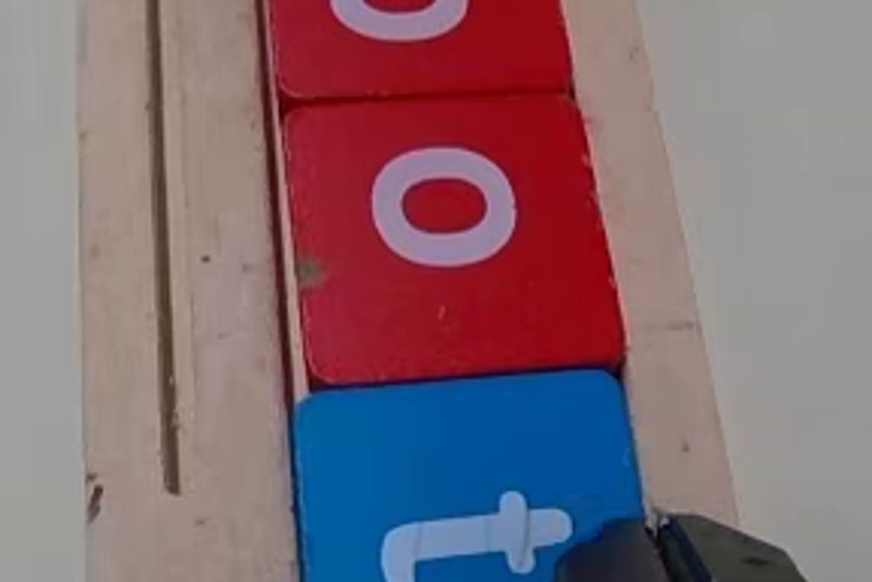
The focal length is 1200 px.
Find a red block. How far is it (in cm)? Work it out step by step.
Pixel: (449, 247)
Endpoints: (294, 248), (602, 225)
Apparent size = sqrt((602 - 294)^2 + (248 - 225)^2) = 309 px
Actual size: about 2.9 cm
Distance = focal length * actual size / apparent size = 1200 * 2.9 / 309 = 11.3 cm
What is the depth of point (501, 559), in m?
0.101
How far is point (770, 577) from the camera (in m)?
0.081
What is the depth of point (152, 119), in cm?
11.5
